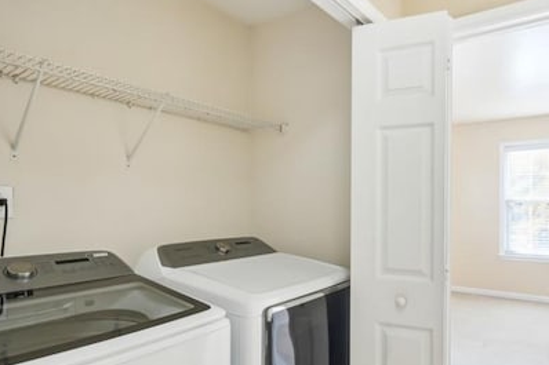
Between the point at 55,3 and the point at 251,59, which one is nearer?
the point at 55,3

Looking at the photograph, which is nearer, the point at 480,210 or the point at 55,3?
the point at 55,3

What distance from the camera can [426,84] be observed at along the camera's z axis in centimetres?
149

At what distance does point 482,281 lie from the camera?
5062 millimetres

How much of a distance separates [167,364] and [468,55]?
305cm

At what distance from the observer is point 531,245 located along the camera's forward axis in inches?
185

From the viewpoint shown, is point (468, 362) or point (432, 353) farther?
point (468, 362)

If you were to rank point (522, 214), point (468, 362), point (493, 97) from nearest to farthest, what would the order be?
point (468, 362)
point (493, 97)
point (522, 214)

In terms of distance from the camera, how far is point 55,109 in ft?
5.66

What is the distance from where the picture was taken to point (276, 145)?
2.34 meters

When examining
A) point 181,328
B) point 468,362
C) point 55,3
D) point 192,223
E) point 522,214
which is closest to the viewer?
point 181,328

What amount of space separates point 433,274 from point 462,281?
456 centimetres

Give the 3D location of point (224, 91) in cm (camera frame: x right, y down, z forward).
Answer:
(-27, -52, 233)

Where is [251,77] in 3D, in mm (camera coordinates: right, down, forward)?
(-119, -647, 2485)

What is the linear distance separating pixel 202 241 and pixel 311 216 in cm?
60

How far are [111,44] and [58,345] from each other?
1.35 metres

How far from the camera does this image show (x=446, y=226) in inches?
55.6

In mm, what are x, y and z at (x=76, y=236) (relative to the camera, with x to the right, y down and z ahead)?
(-799, 231, 1742)

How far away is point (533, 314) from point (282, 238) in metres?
3.70

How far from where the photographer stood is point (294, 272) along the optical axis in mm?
1673

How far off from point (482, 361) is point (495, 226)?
272cm

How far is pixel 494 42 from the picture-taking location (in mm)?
2638

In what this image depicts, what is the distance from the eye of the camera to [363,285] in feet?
5.22
